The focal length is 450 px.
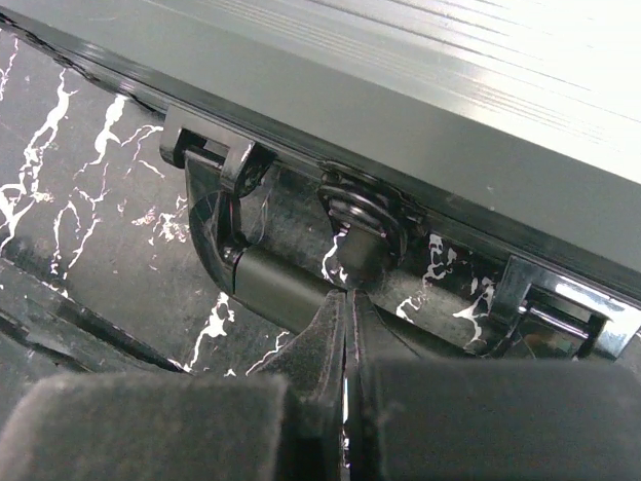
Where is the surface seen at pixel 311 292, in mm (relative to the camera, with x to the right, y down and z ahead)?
(-3, 19, 163)

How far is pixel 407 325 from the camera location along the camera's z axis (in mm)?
158

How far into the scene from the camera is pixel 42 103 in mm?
239

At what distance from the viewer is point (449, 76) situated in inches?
3.14

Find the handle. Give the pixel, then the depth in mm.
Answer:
[262,275], 169 mm

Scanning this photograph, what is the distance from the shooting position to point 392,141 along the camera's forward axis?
0.283 ft

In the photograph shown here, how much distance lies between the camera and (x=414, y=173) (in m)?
0.088

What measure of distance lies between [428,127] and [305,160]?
0.058 m

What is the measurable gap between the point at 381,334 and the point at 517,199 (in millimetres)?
42

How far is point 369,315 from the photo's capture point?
0.118 metres

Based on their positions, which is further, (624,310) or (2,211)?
(2,211)

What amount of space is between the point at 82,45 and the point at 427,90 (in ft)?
0.323

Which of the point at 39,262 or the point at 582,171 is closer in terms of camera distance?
the point at 582,171

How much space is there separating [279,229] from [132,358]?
90mm

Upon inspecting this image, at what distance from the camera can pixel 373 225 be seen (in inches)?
4.68

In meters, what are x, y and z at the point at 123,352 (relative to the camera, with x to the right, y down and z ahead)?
(-0.089, 0.051, 0.208)

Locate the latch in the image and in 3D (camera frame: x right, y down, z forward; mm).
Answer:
[575,315], at (69, 20, 115)

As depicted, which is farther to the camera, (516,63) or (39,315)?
(39,315)

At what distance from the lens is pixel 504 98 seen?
0.077 metres
